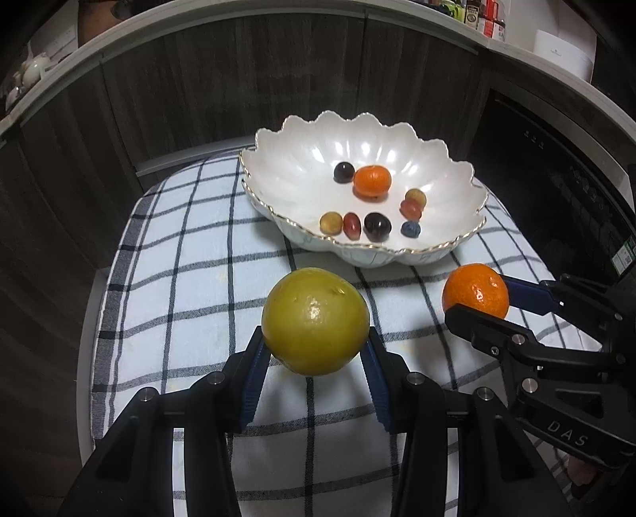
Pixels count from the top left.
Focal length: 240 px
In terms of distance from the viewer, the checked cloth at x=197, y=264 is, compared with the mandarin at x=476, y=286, farther.
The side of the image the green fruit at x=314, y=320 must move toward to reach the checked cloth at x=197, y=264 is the left.
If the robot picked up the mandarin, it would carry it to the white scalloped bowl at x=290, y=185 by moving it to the left in the frame.
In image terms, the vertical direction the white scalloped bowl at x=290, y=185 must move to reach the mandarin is down.
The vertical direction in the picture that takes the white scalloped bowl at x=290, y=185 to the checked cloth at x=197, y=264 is down.
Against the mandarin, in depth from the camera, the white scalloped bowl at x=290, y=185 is farther.
